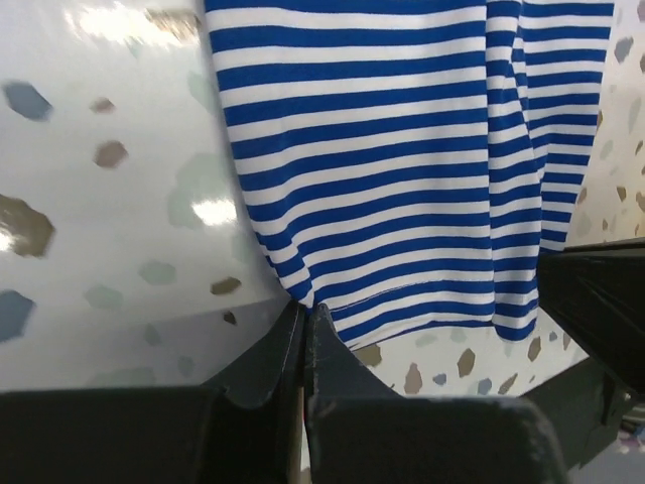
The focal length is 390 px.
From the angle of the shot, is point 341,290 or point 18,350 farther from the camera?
point 341,290

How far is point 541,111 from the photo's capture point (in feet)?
0.58

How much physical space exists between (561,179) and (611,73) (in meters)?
0.07

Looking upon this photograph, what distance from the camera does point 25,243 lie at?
0.10 m

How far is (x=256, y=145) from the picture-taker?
0.383ft

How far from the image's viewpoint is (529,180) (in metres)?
0.17

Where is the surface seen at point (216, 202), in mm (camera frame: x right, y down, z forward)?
(-35, -13, 122)

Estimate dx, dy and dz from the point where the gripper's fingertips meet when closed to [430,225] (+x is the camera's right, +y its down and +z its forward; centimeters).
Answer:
(4.9, -3.2, 1.0)

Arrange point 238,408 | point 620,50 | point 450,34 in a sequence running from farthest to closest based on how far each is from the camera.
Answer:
point 620,50, point 450,34, point 238,408

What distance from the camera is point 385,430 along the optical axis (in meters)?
0.03

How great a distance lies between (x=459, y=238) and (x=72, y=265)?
0.442ft

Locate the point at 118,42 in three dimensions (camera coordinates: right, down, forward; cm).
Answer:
(-5.3, -5.1, 9.7)

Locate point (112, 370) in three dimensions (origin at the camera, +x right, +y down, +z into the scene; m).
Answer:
(-0.067, 0.039, 0.121)

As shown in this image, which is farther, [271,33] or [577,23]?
[577,23]

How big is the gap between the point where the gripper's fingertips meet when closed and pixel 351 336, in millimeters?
24

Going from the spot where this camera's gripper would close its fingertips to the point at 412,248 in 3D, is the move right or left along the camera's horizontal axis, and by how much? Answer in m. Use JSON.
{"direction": "right", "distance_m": 0.042}

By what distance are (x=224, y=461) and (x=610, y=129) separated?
0.888 ft

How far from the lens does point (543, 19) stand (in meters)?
0.16

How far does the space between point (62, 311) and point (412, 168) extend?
122mm

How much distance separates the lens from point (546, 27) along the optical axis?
0.16 meters

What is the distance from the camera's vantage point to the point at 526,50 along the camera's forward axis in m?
0.17

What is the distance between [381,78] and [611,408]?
0.37 meters

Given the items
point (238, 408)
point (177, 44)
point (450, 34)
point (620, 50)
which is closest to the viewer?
point (238, 408)

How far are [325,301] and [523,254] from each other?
96 millimetres

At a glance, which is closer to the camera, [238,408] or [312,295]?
[238,408]

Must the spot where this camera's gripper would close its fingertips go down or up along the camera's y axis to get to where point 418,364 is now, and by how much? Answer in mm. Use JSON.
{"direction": "down", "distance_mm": 36}

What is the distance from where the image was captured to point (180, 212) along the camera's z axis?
0.385 ft
